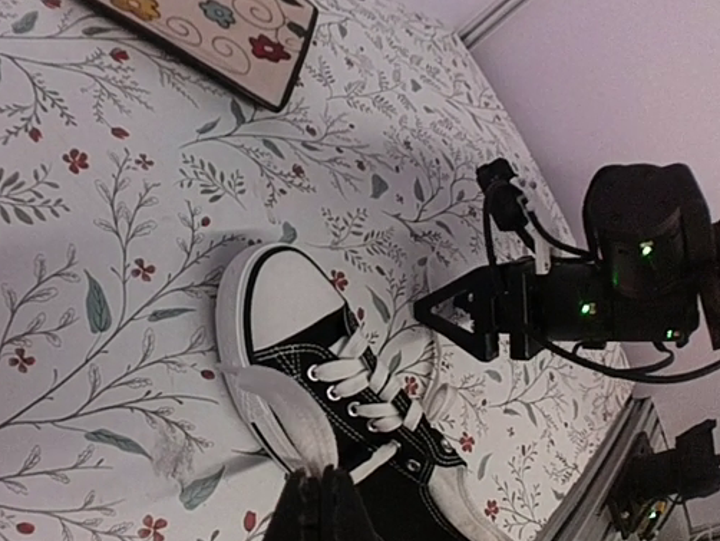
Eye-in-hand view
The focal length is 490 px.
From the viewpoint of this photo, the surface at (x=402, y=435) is 0.27 m away.
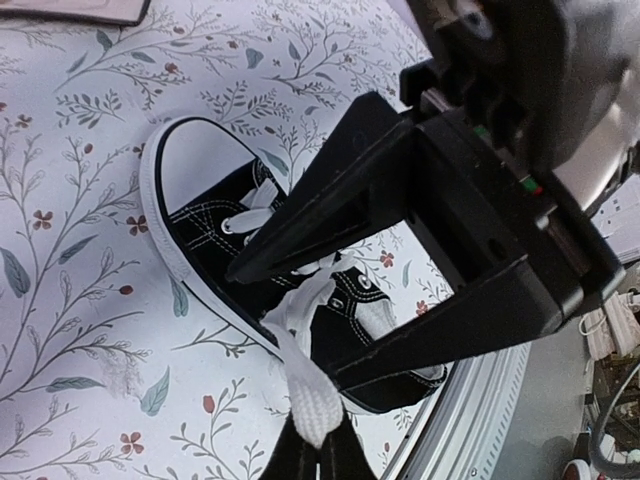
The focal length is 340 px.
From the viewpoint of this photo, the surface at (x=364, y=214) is 0.14 m away.
